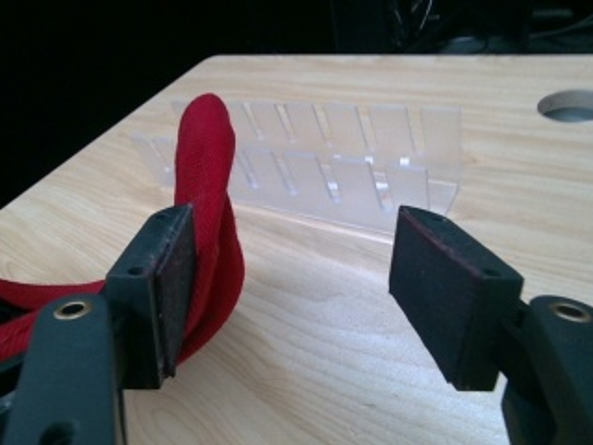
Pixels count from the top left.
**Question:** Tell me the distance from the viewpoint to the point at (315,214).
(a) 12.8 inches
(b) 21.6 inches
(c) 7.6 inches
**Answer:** a

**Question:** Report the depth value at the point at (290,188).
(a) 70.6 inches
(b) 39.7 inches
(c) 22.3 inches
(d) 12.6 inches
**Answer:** d

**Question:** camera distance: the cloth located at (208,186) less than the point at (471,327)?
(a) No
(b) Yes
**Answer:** a

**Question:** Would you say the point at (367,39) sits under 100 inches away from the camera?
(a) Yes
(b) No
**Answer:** a

